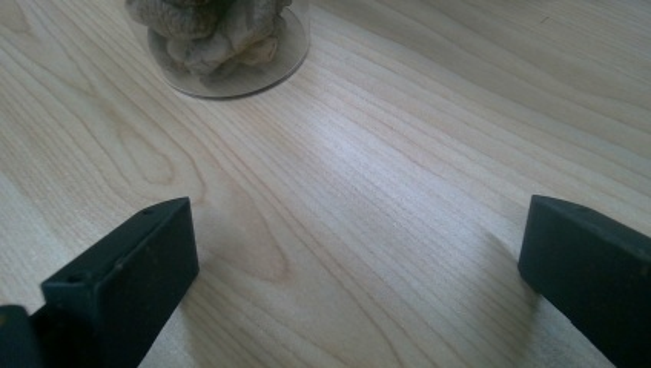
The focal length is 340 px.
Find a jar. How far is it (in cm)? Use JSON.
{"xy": [226, 46], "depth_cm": 10.0}
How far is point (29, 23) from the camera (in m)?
0.14
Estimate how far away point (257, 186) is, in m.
0.10
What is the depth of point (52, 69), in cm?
12.4
